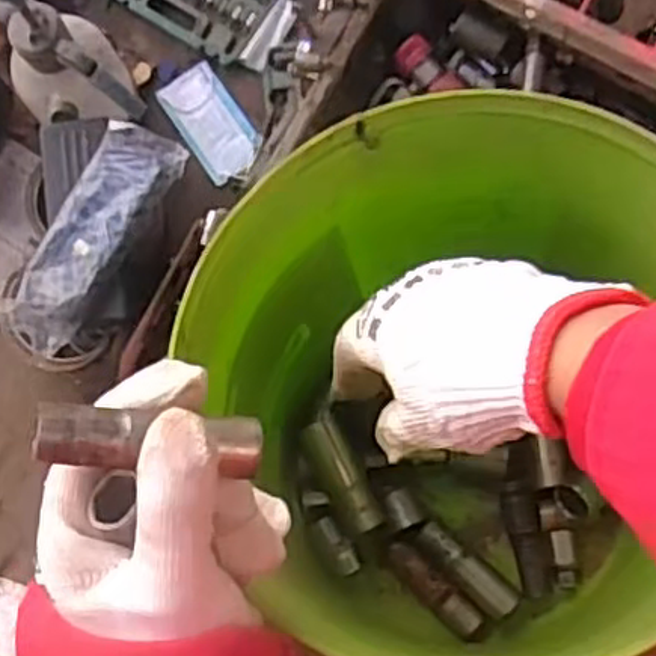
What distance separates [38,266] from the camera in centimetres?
120.0

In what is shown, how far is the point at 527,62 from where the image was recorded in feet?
2.325

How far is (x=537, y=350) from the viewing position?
312 mm

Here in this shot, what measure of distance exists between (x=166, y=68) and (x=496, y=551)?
3.373 ft

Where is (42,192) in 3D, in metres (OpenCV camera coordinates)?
(-0.369, -0.172, 1.248)

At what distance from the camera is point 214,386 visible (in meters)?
0.475

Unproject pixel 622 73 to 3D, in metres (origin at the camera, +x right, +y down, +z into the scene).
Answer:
(0.199, -0.170, 0.678)

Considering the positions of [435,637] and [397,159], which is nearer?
[397,159]

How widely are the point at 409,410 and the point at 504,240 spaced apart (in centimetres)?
20.0

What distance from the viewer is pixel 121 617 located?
312 millimetres

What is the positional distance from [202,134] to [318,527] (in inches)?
37.11

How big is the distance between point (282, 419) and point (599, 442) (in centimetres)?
31.4

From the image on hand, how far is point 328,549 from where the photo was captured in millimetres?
600

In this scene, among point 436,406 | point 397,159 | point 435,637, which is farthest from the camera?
point 435,637

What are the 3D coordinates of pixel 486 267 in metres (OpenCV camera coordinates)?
(0.061, -0.022, 0.377)

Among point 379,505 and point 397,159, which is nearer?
point 397,159

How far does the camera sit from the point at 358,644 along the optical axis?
1.789ft

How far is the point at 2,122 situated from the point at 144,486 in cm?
122.7

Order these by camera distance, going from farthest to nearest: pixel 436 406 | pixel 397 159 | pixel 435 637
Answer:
pixel 435 637
pixel 397 159
pixel 436 406

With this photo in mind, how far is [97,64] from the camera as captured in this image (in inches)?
48.88

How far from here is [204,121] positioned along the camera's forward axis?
1.429 metres

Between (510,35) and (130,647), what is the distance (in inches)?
21.07
